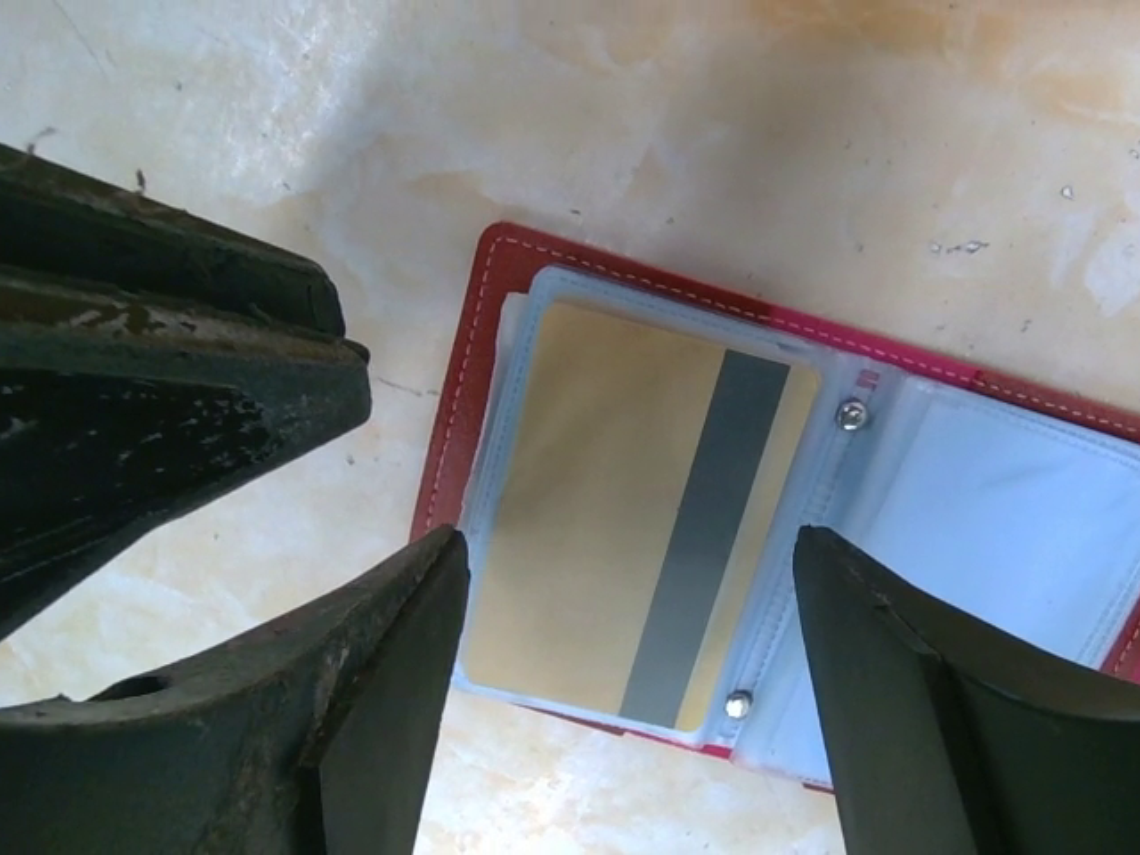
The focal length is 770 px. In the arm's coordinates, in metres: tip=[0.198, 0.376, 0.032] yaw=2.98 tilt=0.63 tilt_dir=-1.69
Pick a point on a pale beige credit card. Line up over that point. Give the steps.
Pale beige credit card: at (661, 423)
Where the gripper would land: (637, 512)
Offset right in the picture ≈ 0.005 m
Offset up in the picture ≈ 0.019 m
Picture right, in the arm's axes = (cos(yaw), sin(yaw)) = (cos(2.98), sin(2.98)) = (-0.987, 0.161)
Picture up, in the arm's axes = (-sin(yaw), cos(yaw)) = (-0.161, -0.987)
Move = offset right × picture right + offset up × picture up = 0.005 × (-0.987, 0.161) + 0.019 × (-0.161, -0.987) = (-0.008, -0.018) m
Target = tip + move = (0.198, 0.376) + (-0.008, -0.018) = (0.190, 0.358) m
Length of the move = √((-0.008)² + (-0.018)²) = 0.01970 m
Already lined up (within 0.02 m)? 0.01970 < 0.02, so yes
